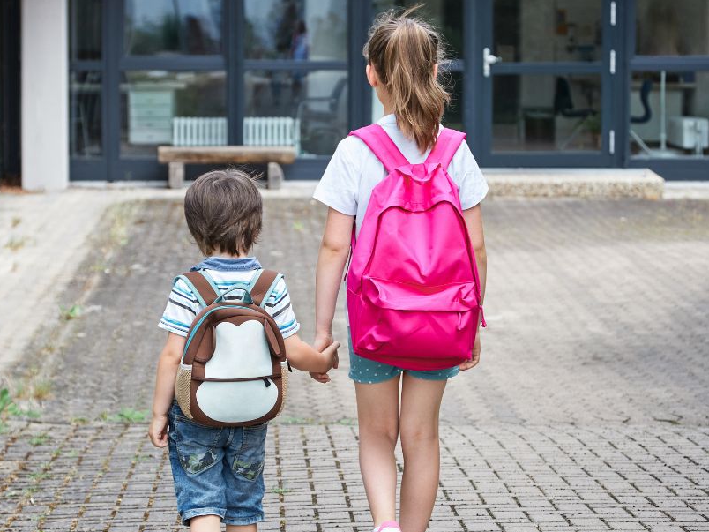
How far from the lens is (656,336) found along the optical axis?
34.0 ft

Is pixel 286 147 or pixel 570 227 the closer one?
pixel 570 227

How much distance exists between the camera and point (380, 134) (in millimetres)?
4609

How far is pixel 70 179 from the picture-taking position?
61.0ft

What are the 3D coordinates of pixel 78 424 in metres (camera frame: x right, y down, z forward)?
(-1.39, 0.80, 7.70)

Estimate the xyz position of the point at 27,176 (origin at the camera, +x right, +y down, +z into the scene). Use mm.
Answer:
(-3864, -1064, 18127)

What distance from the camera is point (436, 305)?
441 cm

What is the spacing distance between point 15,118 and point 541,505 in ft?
46.0

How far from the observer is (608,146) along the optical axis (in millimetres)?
18873

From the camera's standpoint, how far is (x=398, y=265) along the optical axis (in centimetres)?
440

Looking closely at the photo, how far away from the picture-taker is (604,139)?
18856mm

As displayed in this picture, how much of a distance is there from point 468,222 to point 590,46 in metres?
14.5

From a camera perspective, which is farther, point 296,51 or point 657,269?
point 296,51

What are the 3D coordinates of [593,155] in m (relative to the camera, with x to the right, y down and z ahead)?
(2.91, -1.34, 18.90)

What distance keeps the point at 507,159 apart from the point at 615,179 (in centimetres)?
156

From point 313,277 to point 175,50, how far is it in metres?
6.89

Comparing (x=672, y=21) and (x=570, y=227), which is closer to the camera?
(x=570, y=227)

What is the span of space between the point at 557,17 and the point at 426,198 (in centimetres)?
1460

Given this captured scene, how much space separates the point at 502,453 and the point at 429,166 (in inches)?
107

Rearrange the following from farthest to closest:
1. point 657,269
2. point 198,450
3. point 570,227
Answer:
1. point 570,227
2. point 657,269
3. point 198,450

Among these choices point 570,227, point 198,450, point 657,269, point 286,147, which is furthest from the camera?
point 286,147

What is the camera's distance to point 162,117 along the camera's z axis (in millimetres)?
18536

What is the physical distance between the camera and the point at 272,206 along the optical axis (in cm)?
1671
